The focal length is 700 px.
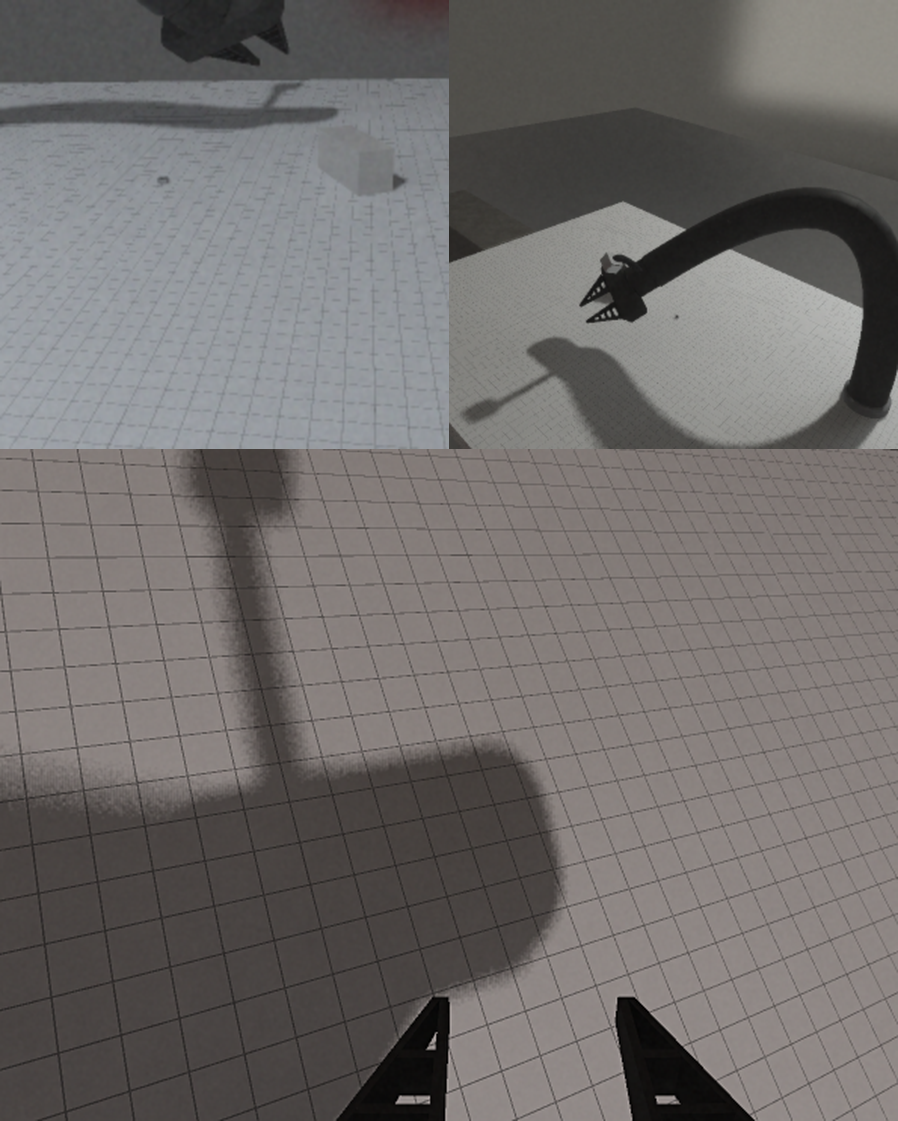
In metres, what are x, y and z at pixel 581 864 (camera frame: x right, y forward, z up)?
(0.052, 0.270, -0.031)

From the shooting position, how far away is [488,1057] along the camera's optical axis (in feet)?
0.751

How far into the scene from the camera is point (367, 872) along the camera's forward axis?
0.241 m

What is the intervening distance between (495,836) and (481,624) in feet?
0.324

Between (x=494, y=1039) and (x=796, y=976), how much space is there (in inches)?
5.43

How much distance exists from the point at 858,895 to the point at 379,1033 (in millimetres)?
230

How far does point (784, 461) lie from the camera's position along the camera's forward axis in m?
0.448

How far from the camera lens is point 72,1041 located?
195mm

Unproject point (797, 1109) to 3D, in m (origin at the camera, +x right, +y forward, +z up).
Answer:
(0.131, 0.257, -0.122)

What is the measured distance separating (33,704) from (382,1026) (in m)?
0.151

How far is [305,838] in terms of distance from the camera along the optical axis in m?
0.239

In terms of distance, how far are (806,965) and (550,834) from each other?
125 mm

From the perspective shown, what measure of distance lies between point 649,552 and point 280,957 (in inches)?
10.90

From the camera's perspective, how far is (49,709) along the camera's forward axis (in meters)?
0.230

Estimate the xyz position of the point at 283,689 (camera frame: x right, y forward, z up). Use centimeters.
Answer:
(-6.1, 25.9, 3.5)

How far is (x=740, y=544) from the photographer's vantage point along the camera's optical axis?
0.393 meters

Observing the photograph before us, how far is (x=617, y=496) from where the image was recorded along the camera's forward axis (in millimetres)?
373

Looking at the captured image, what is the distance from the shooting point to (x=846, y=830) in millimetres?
326
